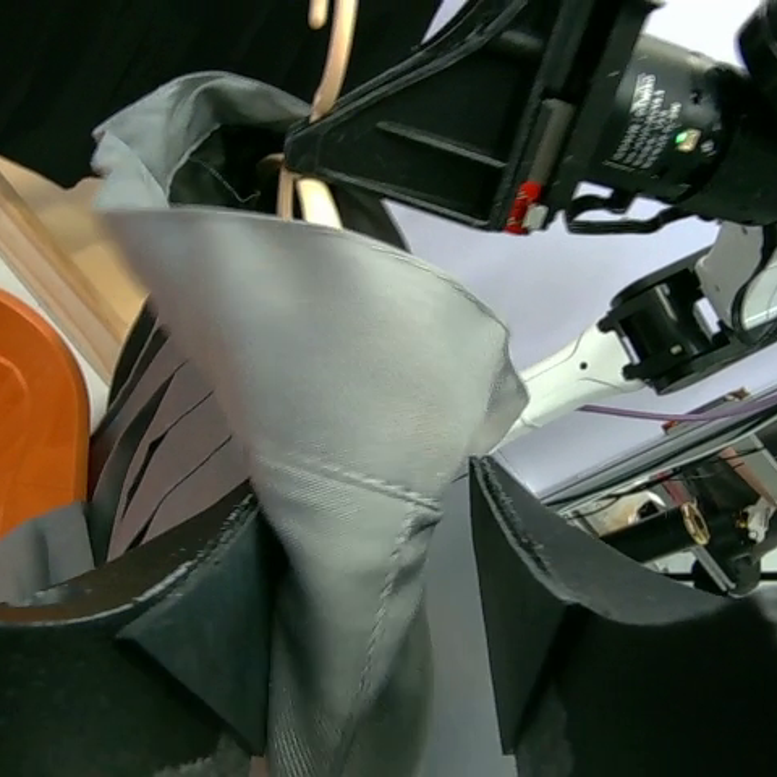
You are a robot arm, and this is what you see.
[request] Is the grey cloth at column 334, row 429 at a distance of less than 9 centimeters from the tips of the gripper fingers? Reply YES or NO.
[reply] YES
